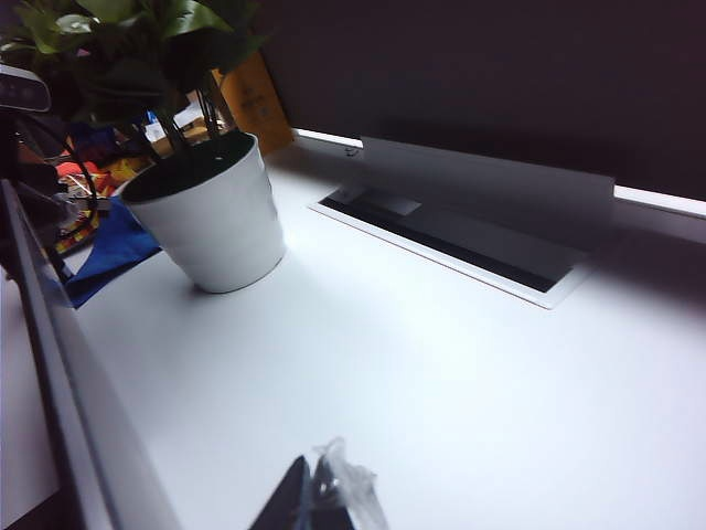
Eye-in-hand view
* **the potted plant at (116, 60) side relative to gripper (left/right):** left
* **range to the potted plant at (116, 60) (centimeters):** 41
